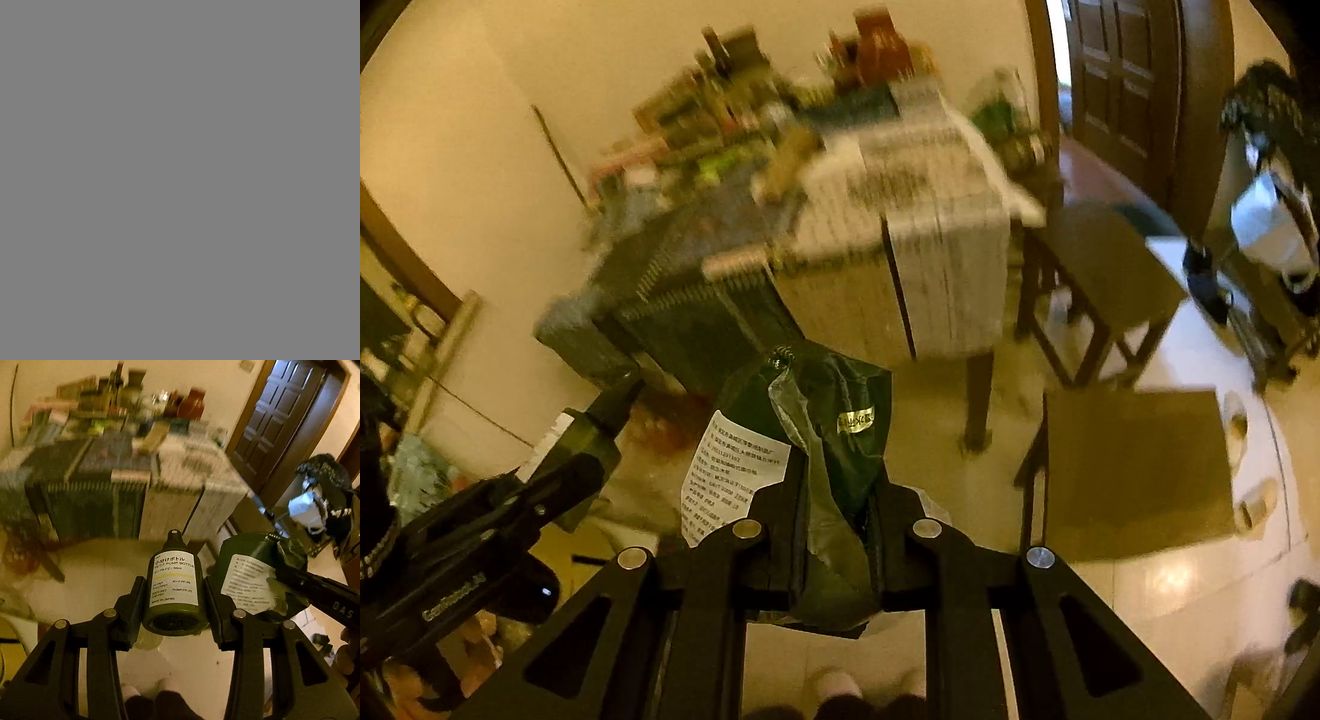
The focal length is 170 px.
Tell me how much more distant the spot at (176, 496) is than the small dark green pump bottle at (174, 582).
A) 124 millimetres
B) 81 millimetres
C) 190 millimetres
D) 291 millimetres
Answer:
D)
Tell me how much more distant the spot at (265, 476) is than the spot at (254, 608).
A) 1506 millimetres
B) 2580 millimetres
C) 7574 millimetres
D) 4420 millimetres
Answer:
A)
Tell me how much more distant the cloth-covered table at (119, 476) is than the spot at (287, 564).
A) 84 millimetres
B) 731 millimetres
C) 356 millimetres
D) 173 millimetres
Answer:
D)
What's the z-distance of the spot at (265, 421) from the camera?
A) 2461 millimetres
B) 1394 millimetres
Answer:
B)
